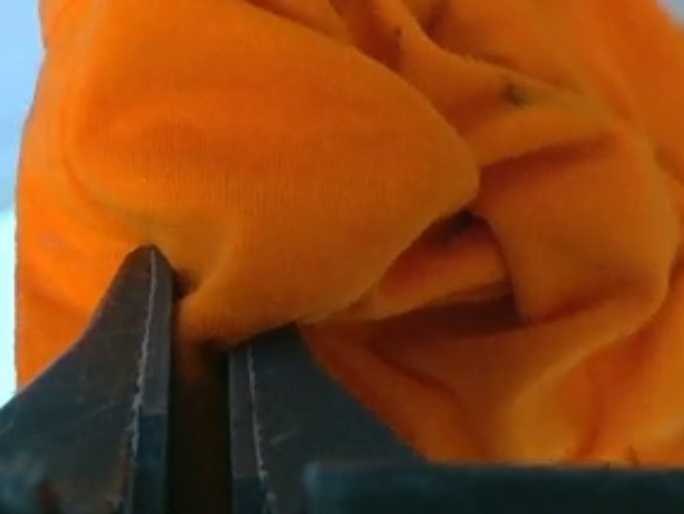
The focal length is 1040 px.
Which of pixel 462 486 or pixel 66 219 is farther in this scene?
pixel 66 219

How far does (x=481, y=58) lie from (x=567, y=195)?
2.9 centimetres

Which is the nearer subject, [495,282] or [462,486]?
[462,486]

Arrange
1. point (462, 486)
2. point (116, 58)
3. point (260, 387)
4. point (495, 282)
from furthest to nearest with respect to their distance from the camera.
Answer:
point (495, 282), point (116, 58), point (260, 387), point (462, 486)

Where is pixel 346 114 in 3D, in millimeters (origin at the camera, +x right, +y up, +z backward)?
(0, 16, -119)

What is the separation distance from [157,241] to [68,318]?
27 millimetres

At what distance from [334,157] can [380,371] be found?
0.033 m

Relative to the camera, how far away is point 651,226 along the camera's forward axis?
0.150m

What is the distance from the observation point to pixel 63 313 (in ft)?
0.460

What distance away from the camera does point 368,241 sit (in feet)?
0.382

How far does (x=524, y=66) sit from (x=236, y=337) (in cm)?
7.5

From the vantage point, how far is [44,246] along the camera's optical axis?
0.456 feet

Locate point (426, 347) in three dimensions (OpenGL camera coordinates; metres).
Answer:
(0.011, -0.012, -0.140)

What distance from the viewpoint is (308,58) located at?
4.73 inches

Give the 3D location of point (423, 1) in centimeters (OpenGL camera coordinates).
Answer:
(1.2, 3.9, -15.9)

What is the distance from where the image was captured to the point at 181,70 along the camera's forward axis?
0.119m

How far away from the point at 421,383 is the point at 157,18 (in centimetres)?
5.8

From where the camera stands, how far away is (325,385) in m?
0.100

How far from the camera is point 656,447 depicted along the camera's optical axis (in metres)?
0.170

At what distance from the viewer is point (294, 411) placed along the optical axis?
0.307 ft

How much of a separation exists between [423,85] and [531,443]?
1.99 inches

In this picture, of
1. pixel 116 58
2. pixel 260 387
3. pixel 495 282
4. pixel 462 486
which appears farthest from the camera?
pixel 495 282

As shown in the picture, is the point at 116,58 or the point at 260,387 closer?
the point at 260,387
